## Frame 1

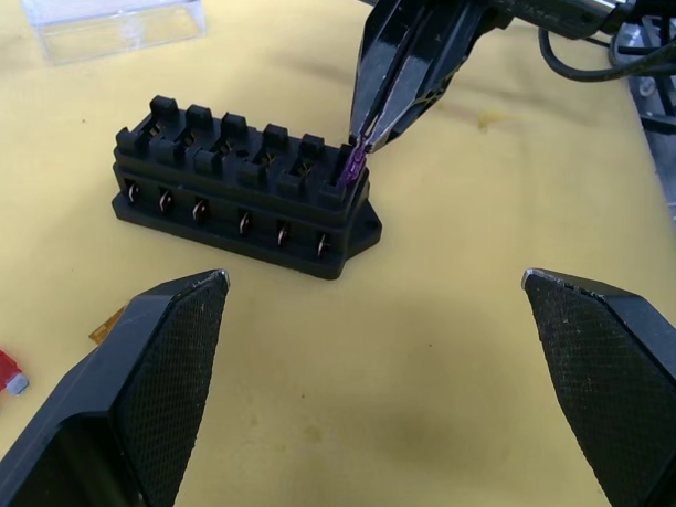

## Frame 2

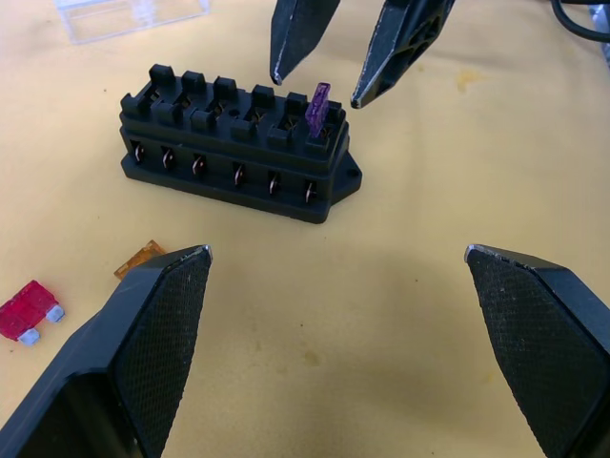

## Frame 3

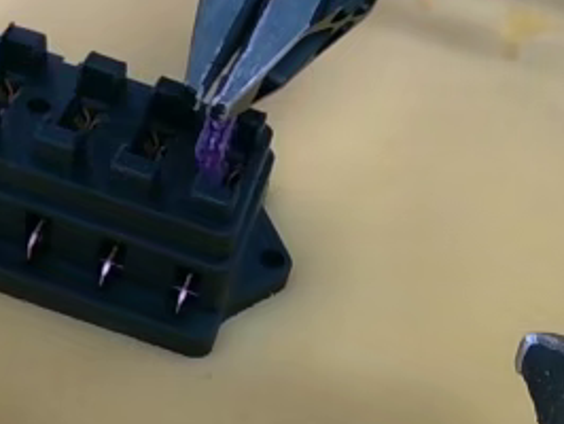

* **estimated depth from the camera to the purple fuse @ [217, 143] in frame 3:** 15.4 cm
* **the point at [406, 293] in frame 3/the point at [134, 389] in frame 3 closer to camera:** The point at [134, 389] in frame 3
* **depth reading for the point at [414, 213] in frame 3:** 19.4 cm
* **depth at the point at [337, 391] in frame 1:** 13.9 cm
